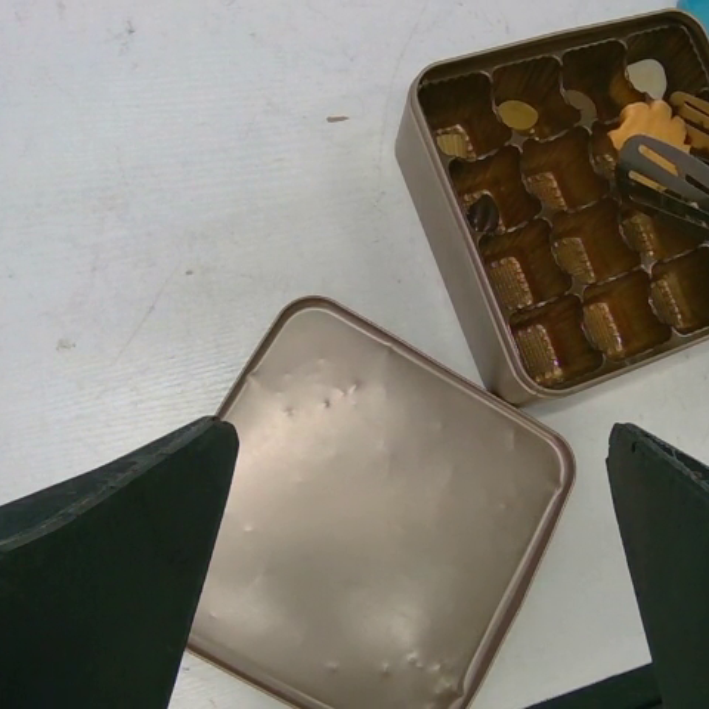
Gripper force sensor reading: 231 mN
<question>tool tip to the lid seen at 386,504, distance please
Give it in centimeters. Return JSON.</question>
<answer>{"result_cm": 20.2}</answer>
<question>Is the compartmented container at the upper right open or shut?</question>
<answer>It is open.</answer>
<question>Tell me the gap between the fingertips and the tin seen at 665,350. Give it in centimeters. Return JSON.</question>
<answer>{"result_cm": 22.0}</answer>
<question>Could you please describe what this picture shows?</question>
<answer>The picture shows a metallic tin with a brown compartmented tray holding a few small items, beside a flat metallic lid on a white surface, with dark gripper fingers at the lower edges.</answer>
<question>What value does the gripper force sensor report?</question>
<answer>The gripper force sensor reports 231 mN.</answer>
